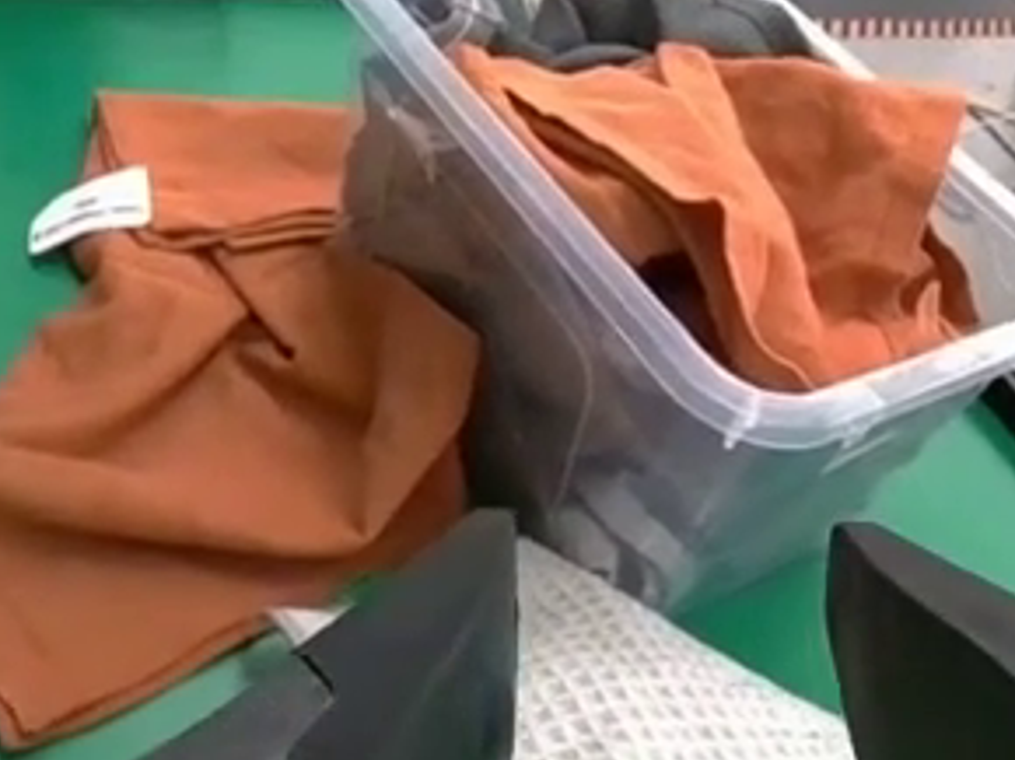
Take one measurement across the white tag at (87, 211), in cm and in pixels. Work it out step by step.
Real size ≈ 5.0 cm
Opposite edges: (29, 229), (149, 192)
Size in the image = √((149 - 29)² + (229 - 192)²) = 126 px
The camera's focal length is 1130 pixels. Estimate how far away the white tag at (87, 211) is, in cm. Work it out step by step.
Distance = focal length × real size / size in the image = 1130 × 5.0 / 126 = 44.8 cm
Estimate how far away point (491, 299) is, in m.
0.379
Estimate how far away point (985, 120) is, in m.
2.773
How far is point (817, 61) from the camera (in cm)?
43.8
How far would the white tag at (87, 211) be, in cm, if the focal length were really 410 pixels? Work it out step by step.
Distance = focal length × real size / size in the image = 410 × 5.0 / 126 = 16.3 cm
